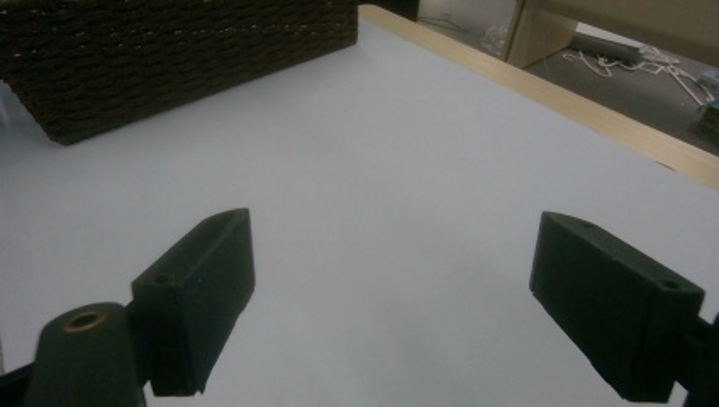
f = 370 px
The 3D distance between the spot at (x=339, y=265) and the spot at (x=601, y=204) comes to 22.4 cm.
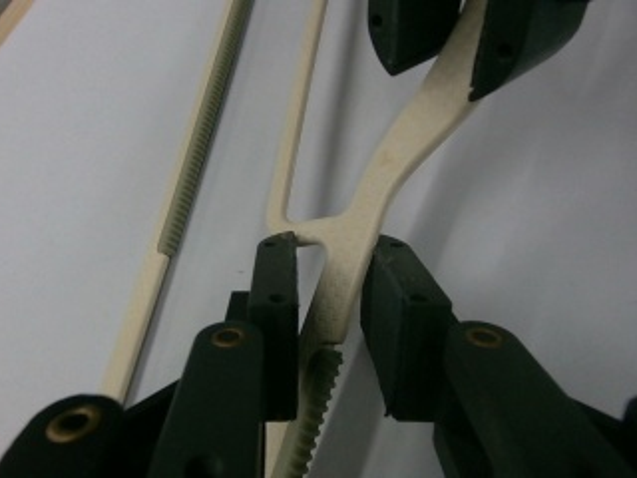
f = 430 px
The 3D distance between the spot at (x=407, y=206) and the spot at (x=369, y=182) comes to 3.8 cm.
